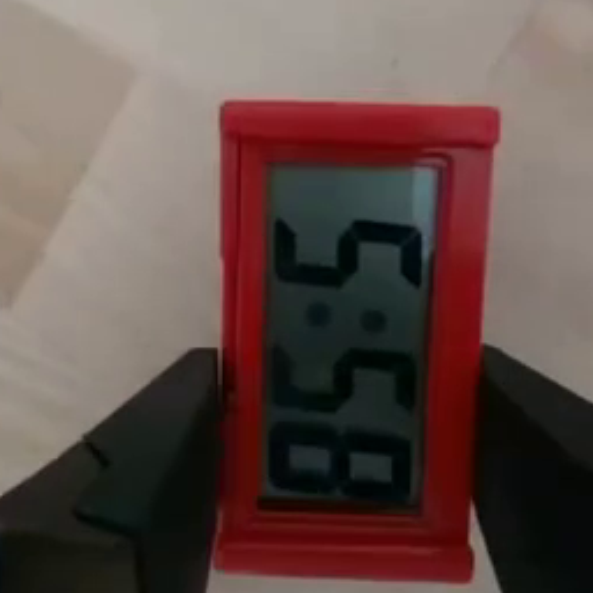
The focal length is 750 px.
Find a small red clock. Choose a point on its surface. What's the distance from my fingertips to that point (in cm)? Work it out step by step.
Where the fingertips would meet: at (337, 376), depth ~ 10.9 cm
Small red clock: at (357, 339), depth ~ 9.7 cm
Forward = object depth - fingertip depth = 9.7 - 10.9 = -1.2 cm
Right of the fingertips ~ 0.2 cm
Down from the fingertips ~ -0.7 cm
Distance = sqrt(forward**2 + right**2 + down**2) = sqrt((-1.2)**2 + 0.2**2 + (-0.7)**2) = 1.4 cm
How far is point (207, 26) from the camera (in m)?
0.13
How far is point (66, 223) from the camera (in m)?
0.13
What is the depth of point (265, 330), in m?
0.10
